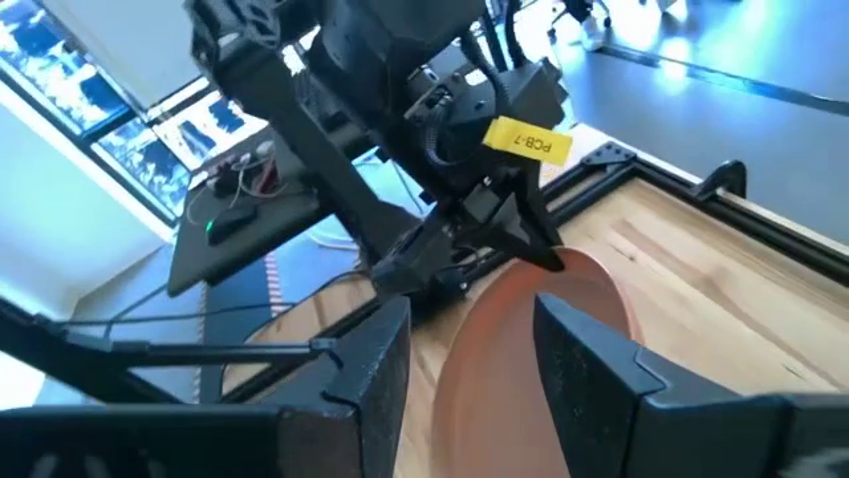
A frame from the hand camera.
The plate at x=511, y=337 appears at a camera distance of 31.4 cm.
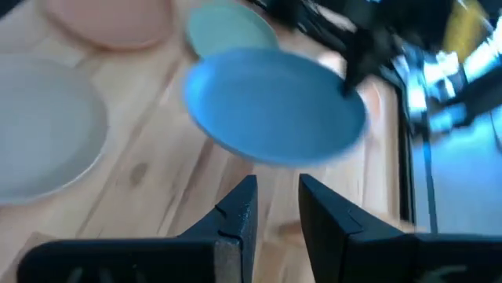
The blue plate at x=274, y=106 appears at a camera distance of 29.0 cm.
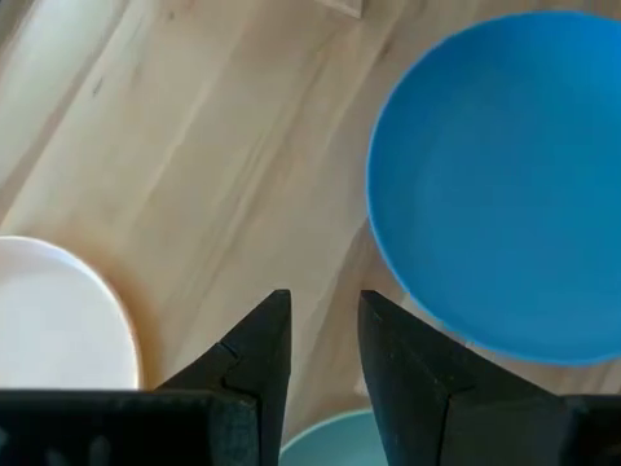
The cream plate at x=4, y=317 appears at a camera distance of 28.6 cm.
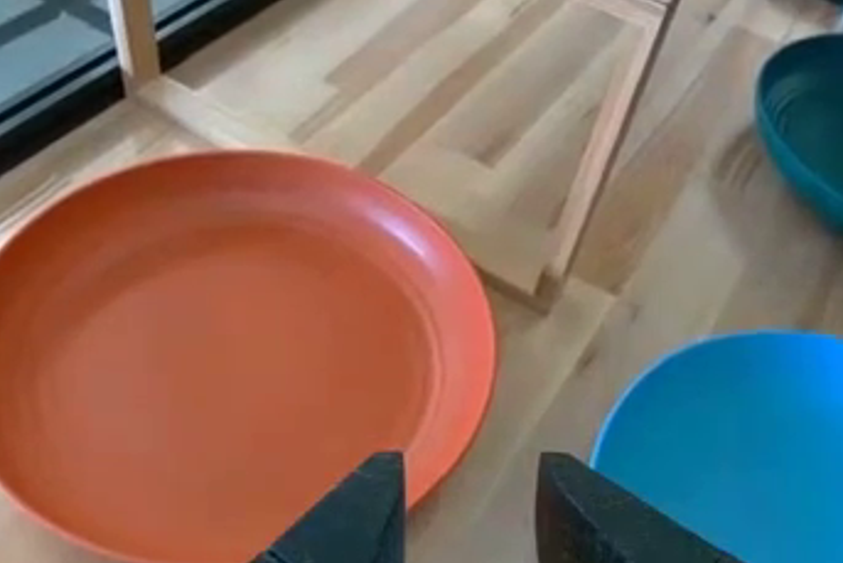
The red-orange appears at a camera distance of 32.1 cm.
